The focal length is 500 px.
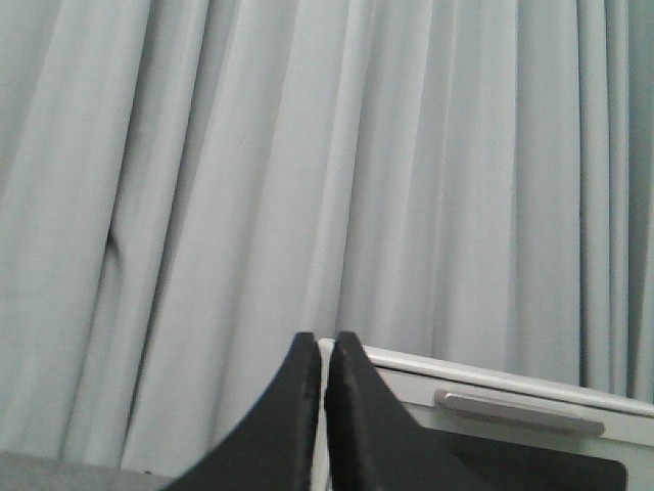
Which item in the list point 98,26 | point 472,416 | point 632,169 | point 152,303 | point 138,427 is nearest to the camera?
point 472,416

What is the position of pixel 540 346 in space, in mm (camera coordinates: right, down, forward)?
(323, 185, 772)

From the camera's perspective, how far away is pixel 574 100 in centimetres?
83.9

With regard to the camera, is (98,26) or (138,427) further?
(98,26)

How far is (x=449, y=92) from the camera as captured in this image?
2.659 feet

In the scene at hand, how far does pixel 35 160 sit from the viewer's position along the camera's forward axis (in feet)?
2.28

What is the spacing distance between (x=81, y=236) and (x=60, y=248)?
29 mm

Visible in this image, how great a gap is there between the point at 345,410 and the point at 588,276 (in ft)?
2.72

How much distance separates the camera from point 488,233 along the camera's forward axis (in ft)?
2.51

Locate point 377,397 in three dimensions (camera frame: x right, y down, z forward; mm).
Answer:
(8, 28, 84)

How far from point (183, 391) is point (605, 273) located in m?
0.65

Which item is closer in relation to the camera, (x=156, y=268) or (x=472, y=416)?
(x=472, y=416)

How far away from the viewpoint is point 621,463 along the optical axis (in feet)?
1.42

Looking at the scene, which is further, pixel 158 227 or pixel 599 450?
pixel 158 227

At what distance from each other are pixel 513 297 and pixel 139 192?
565 mm

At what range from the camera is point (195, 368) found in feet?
2.20

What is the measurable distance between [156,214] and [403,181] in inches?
14.20

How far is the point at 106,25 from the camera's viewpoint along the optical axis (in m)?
0.75

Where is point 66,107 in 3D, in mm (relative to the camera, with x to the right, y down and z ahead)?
(-364, -163, 710)

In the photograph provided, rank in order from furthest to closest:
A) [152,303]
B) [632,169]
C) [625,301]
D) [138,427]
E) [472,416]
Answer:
[632,169] → [625,301] → [152,303] → [138,427] → [472,416]

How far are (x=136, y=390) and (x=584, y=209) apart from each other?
0.73 m

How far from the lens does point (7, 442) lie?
2.061 feet

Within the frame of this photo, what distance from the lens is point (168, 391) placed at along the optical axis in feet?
2.17
